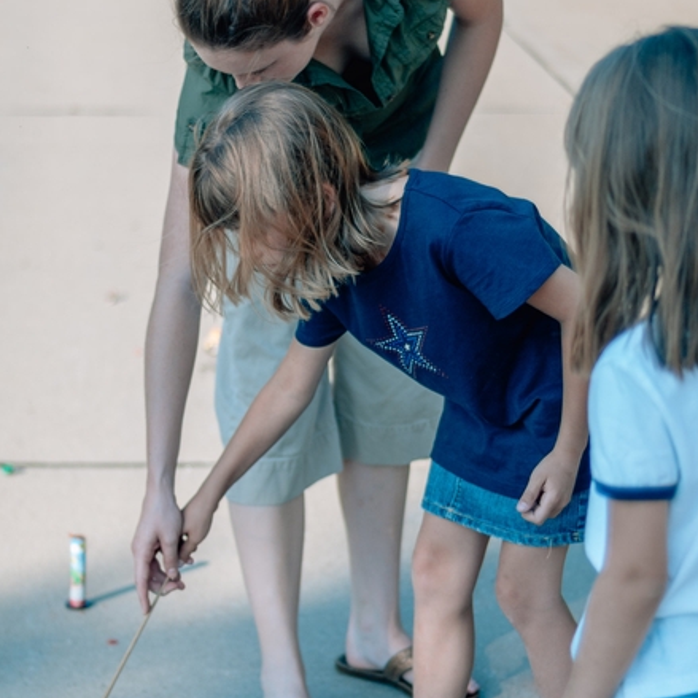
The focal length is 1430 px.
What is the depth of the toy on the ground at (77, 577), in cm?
312.9
